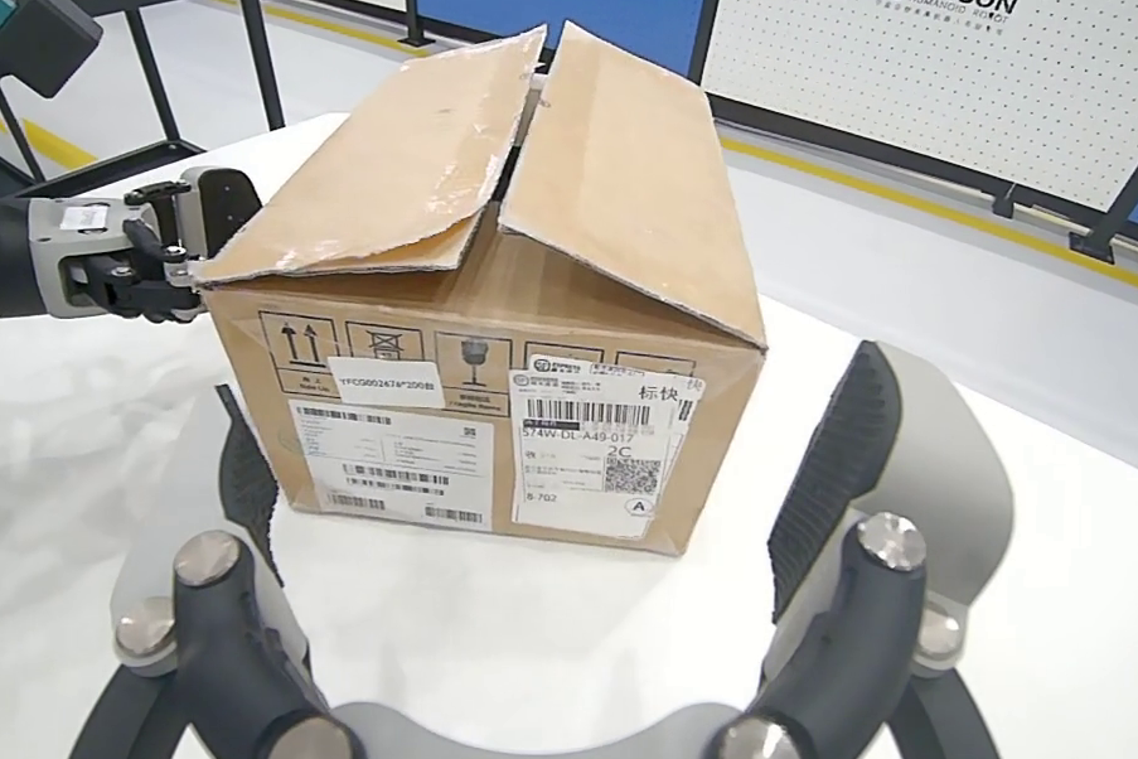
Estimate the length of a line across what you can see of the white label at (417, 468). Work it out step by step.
Physical size ≈ 9.8 cm
Opposite edges: (305, 455), (492, 477)
Size in pixels = √((492 - 305)² + (477 - 455)²) = 188 px
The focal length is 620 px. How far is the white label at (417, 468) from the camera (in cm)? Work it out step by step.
Distance from the camera = focal length × physical size / size in pixels = 620 × 9.8 / 188 = 32.3 cm
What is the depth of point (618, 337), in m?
0.254
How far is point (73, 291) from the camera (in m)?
0.290
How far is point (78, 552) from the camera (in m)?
0.341
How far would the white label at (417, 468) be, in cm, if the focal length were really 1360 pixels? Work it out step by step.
Distance from the camera = focal length × physical size / size in pixels = 1360 × 9.8 / 188 = 70.9 cm
